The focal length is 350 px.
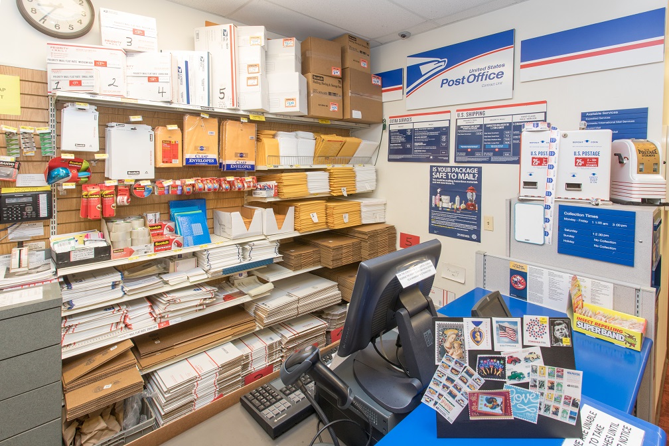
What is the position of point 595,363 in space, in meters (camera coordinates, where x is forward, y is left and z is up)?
(1.50, -1.11, -0.60)

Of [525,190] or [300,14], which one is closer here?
[525,190]

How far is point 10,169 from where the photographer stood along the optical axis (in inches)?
73.7

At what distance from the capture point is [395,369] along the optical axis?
1.41 metres

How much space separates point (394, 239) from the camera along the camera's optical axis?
3488 mm

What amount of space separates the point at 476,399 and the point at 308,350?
53 centimetres

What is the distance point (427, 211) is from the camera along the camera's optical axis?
3.21 m

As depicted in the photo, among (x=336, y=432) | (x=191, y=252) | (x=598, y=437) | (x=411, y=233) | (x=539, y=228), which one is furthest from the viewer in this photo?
(x=411, y=233)

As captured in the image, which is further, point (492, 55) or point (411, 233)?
point (411, 233)

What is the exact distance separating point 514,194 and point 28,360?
9.89ft

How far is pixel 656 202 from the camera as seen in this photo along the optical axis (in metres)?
1.82

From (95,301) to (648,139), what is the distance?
3.32m

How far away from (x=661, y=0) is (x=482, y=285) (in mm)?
1896

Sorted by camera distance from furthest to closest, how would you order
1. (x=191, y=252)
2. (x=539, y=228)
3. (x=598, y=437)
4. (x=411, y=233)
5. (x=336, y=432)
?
(x=411, y=233) > (x=191, y=252) > (x=539, y=228) > (x=336, y=432) > (x=598, y=437)

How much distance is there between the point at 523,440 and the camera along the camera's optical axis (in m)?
1.06

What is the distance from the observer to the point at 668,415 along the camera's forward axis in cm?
263

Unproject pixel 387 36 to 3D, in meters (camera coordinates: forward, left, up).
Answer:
(3.20, -0.48, 1.69)

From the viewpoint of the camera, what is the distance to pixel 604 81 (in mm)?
2203

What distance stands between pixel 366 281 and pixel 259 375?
6.28 feet

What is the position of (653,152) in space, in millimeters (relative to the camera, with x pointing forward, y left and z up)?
(1878, -1699, 376)

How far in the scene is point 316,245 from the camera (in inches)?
124

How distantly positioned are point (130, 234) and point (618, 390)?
250 centimetres

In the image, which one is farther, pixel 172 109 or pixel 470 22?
pixel 470 22
